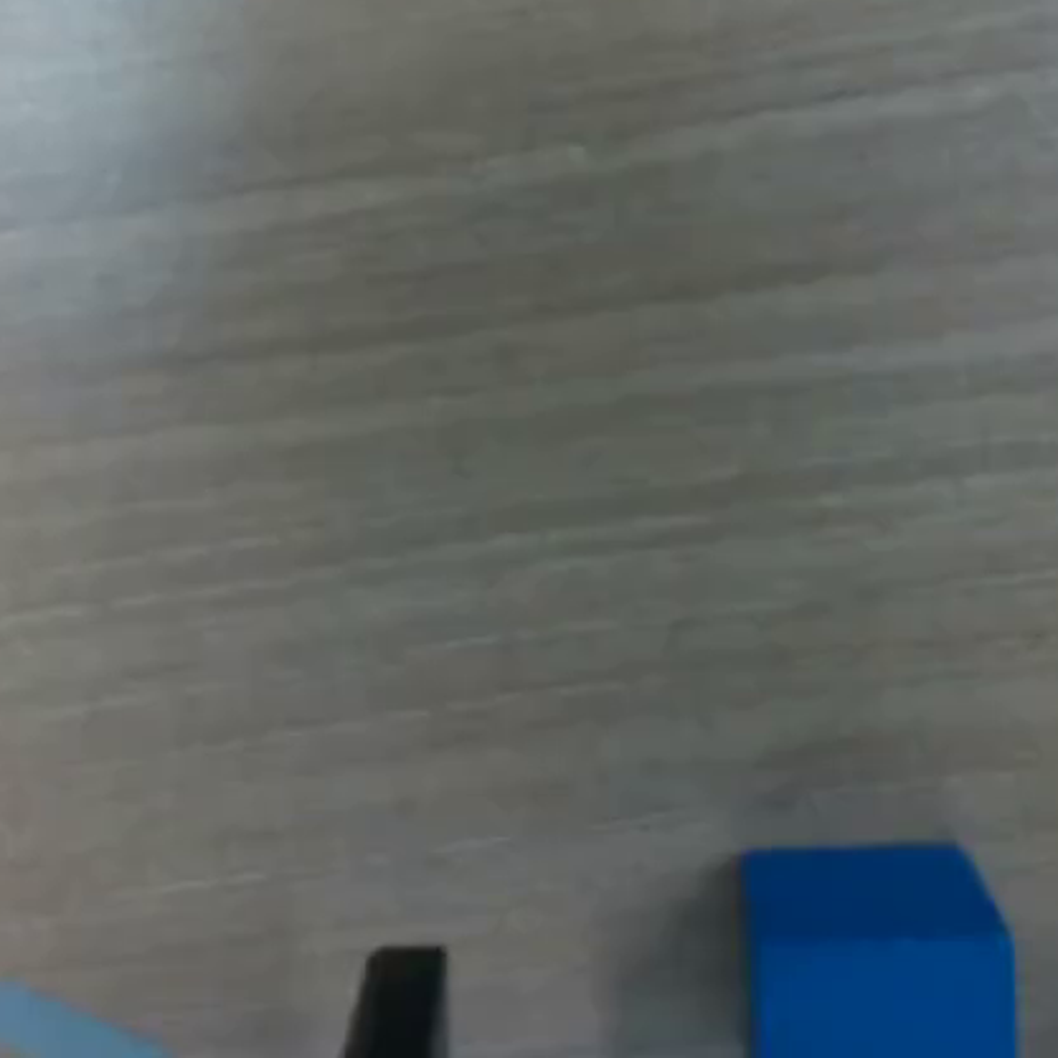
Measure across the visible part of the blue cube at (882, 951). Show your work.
True size ≈ 2.6 cm
Edges: (749, 951), (1013, 951)
Apparent size = 1013 - 749 = 264 px
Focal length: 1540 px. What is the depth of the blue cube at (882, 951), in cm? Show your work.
Distance = focal length × true size / apparent size = 1540 × 2.6 / 264 = 15.2 cm
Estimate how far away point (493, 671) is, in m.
0.176
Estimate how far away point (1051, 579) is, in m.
0.173
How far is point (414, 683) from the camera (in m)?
0.177
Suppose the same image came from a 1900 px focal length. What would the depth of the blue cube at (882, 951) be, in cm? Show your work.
Distance = focal length × true size / apparent size = 1900 × 2.6 / 264 = 18.7 cm
